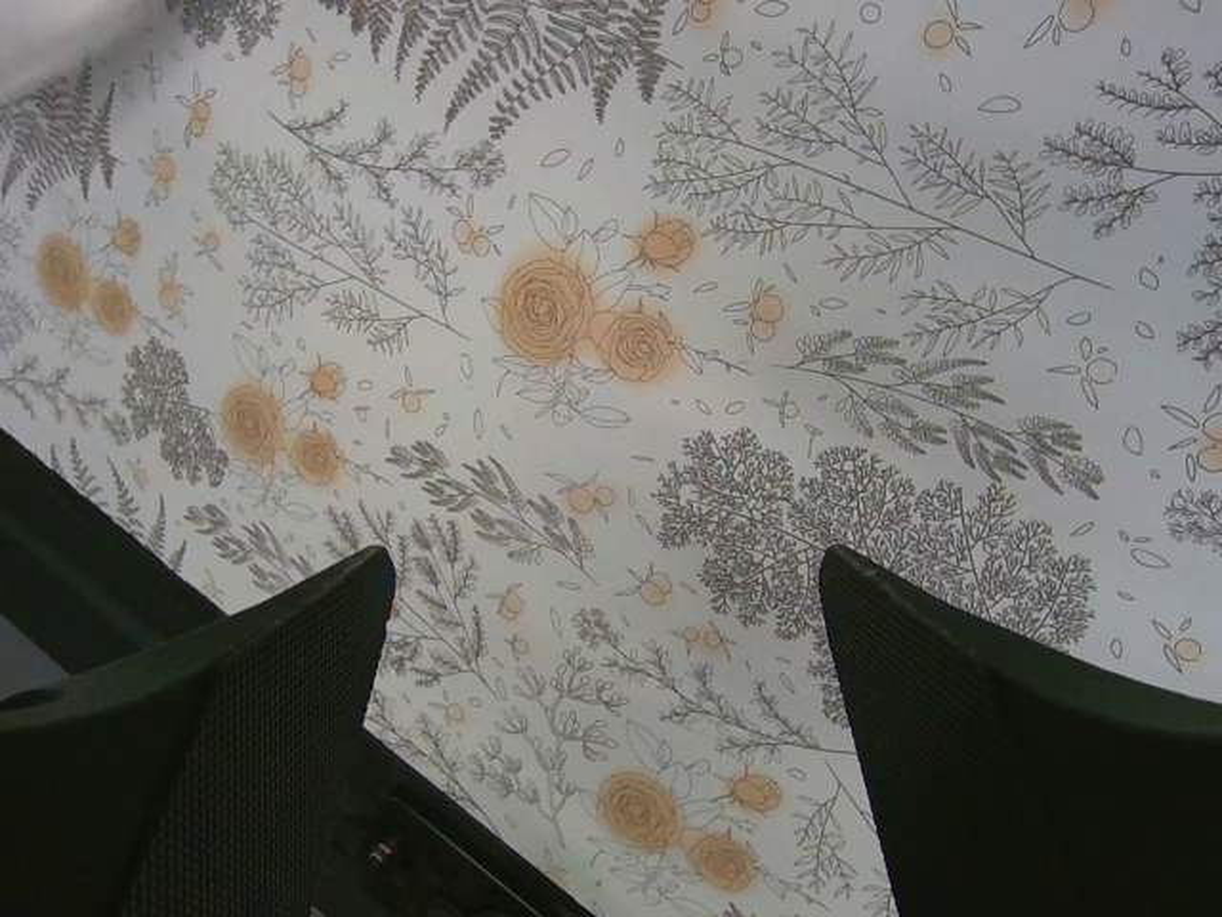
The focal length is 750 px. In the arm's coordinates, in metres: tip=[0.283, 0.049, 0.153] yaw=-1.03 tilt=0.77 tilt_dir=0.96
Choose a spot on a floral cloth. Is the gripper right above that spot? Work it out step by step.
Floral cloth: pixel (600, 306)
Going straight down, the gripper lands at: (749, 454)
Gap right in the image ≈ -0.059 m
Gap up in the image ≈ 0.054 m
Image right, in the arm's axes = (cos(yaw), sin(yaw)) = (cos(-1.03), sin(-1.03)) = (0.515, -0.857)
Image up, in the arm's axes = (-sin(yaw), cos(yaw)) = (0.857, 0.515)
Move = gap right × image right + gap up × image up = -0.059 × (0.515, -0.857) + 0.054 × (0.857, 0.515) = (0.016, 0.078) m
New position = tip + move = (0.283, 0.049) + (0.016, 0.078) = (0.299, 0.127) m
Distance to move = √(0.016² + 0.078²) = 0.080 m
Lined up (within 0.02 m)? 0.080 ≥ 0.02, so no
